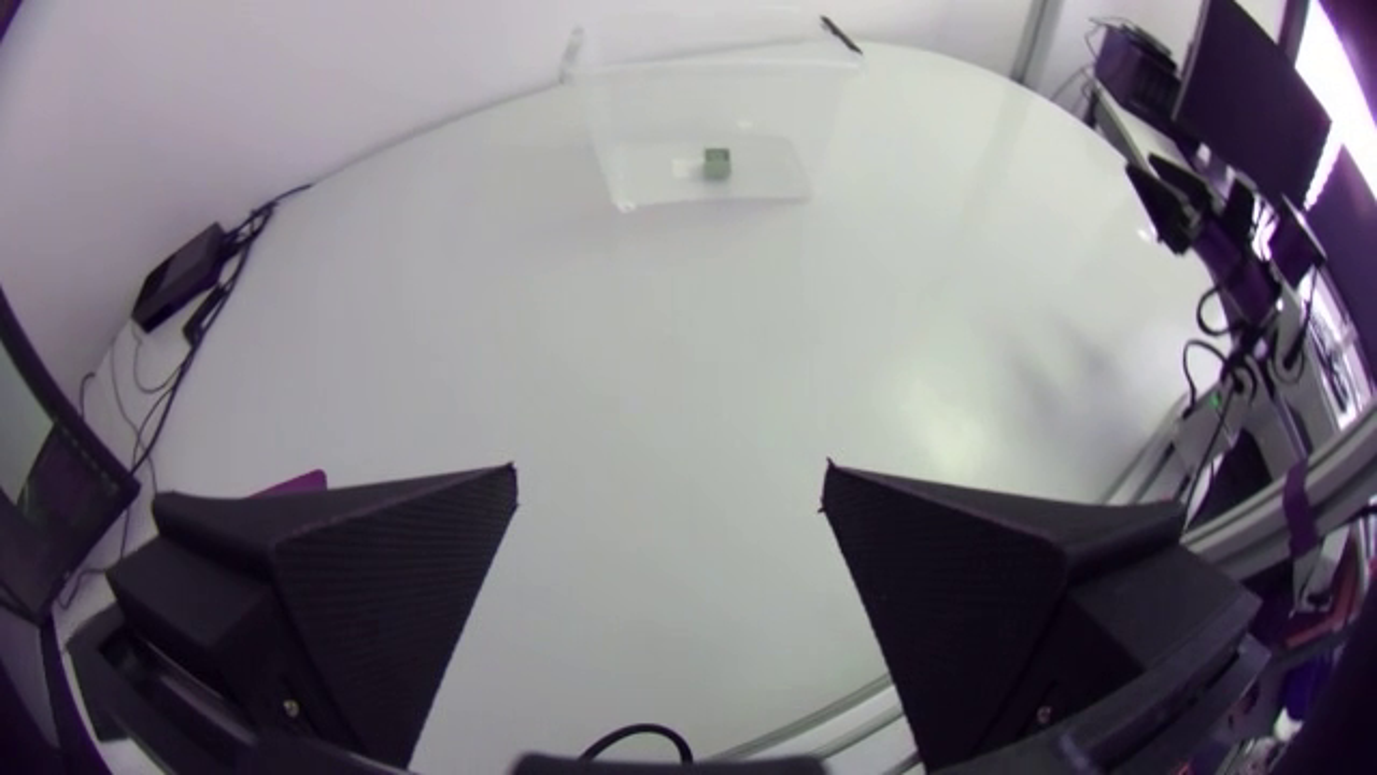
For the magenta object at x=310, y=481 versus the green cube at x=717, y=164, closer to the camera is the magenta object.
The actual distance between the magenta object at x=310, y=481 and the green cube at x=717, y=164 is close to five hundred fifteen millimetres.
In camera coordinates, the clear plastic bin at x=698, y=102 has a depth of four hundred five millimetres.
